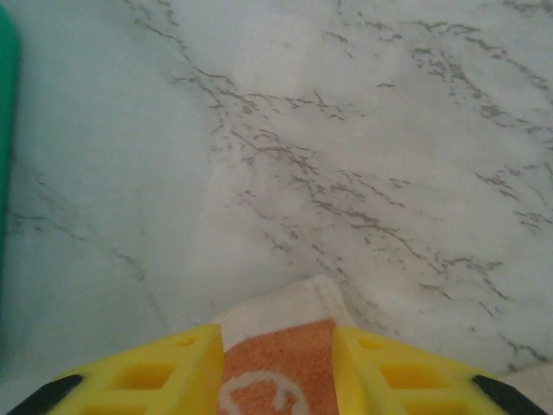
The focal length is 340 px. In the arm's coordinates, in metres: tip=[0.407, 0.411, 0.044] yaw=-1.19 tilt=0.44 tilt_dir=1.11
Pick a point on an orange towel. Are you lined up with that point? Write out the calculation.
Orange towel: at (277, 373)
Spot straight below the gripper: (300, 307)
Offset right in the picture: about -0.008 m
Offset up in the picture: about -0.026 m
Picture right, in the arm's axes = (cos(yaw), sin(yaw)) = (cos(-1.19), sin(-1.19)) = (0.372, -0.928)
Picture up, in the arm's axes = (-sin(yaw), cos(yaw)) = (0.928, 0.372)
Move = offset right * picture right + offset up * picture up = -0.008 * (0.372, -0.928) + (-0.026) * (0.928, 0.372) = (-0.027, -0.002) m
New position = tip + move = (0.407, 0.411) + (-0.027, -0.002) = (0.380, 0.409) m
Distance to move = sqrt((-0.027)^2 + (-0.002)^2) = 0.027 m
Lined up (within 0.02 m)? 0.027 >= 0.02, so no
